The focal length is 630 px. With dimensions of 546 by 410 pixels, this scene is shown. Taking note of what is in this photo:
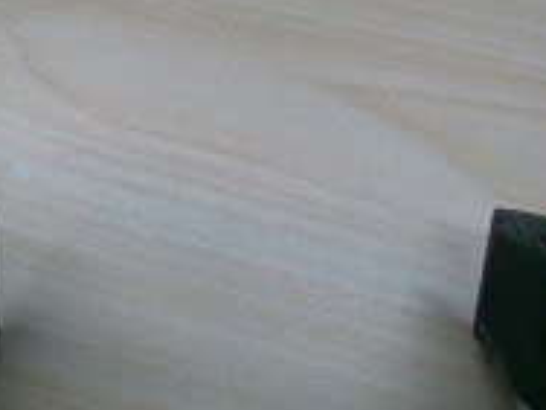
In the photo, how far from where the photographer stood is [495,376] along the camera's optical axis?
10.6cm

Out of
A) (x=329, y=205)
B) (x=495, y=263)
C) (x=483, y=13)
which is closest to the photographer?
(x=495, y=263)

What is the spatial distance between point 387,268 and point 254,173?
2.9 cm

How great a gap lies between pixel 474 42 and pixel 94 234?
91 mm

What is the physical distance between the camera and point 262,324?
0.105 m

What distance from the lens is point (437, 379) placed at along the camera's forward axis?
0.343 ft

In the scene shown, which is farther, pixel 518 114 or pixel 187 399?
pixel 518 114

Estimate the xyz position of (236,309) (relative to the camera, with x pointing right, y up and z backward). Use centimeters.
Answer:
(-0.6, -1.7, -10.6)

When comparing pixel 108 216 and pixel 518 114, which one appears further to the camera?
pixel 518 114

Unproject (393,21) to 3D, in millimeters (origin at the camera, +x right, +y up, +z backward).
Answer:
(26, 40, -143)

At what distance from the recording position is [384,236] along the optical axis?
4.57 inches

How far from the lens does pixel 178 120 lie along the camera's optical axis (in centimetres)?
12.3

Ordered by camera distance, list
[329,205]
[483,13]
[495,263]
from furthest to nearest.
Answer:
[483,13] → [329,205] → [495,263]

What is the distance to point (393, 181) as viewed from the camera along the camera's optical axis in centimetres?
12.2

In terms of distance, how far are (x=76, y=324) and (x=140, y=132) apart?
40 mm

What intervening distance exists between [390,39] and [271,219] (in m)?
0.052

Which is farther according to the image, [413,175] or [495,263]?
[413,175]

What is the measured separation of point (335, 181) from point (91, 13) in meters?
0.065

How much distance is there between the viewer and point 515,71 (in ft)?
0.459

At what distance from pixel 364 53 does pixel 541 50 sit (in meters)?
0.038

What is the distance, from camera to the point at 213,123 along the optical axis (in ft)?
0.406

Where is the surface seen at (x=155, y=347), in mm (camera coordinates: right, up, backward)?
(-19, -23, -100)

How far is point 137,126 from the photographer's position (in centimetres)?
12.1
